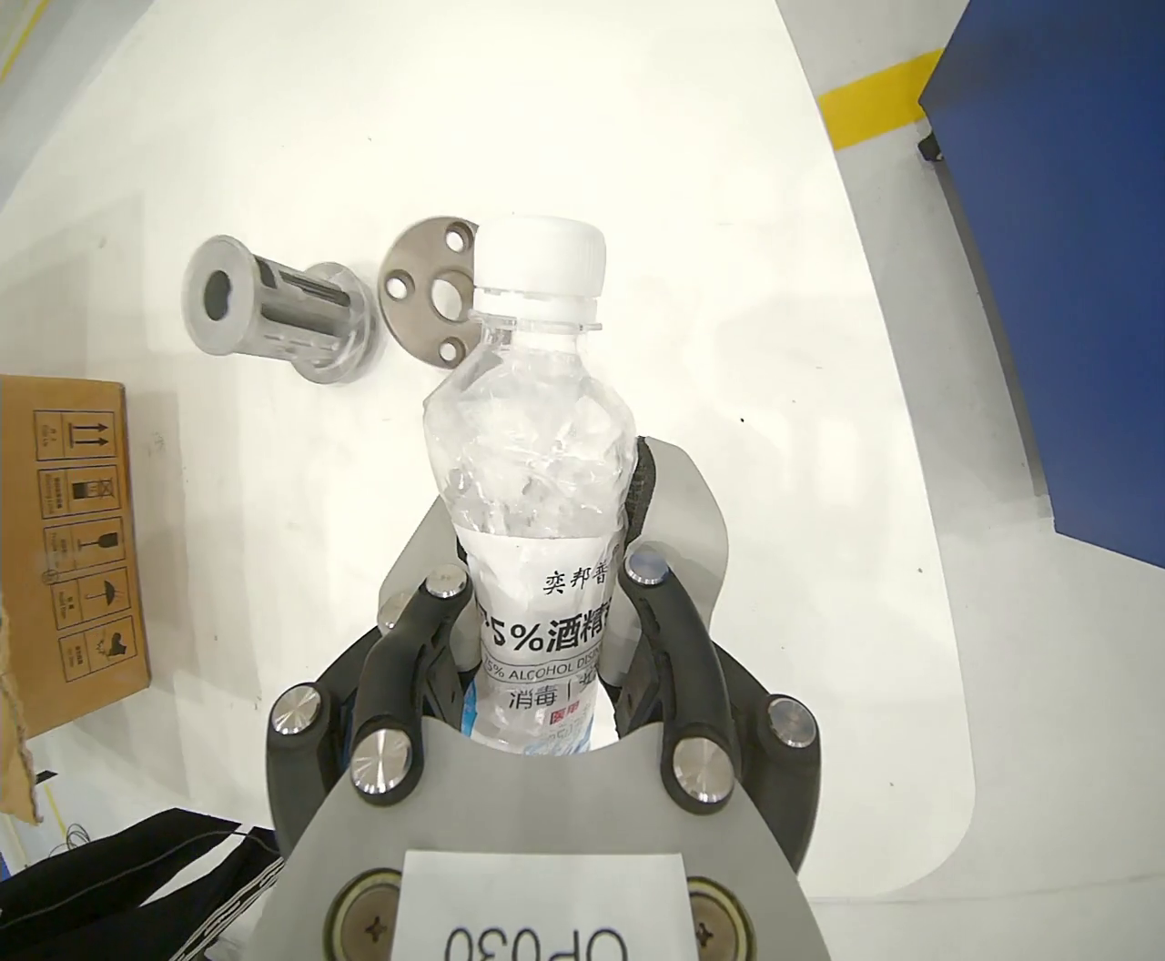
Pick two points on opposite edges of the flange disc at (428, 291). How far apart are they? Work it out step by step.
Actual size ≈ 5.7 cm
Edge pixels: (426, 220), (431, 365)
Size in pixels = √((431 - 426)² + (365 - 220)²) = 145 px
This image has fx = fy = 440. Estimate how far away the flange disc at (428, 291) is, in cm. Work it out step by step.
Depth = focal length · actual size / size in pixels = 440 · 5.7 / 145 = 17.3 cm
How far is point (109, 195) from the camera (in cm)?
29.7
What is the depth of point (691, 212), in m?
0.159
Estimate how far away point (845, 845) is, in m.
0.155
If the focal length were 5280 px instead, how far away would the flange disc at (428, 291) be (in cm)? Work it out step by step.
Depth = focal length · actual size / size in pixels = 5280 · 5.7 / 145 = 207.6 cm
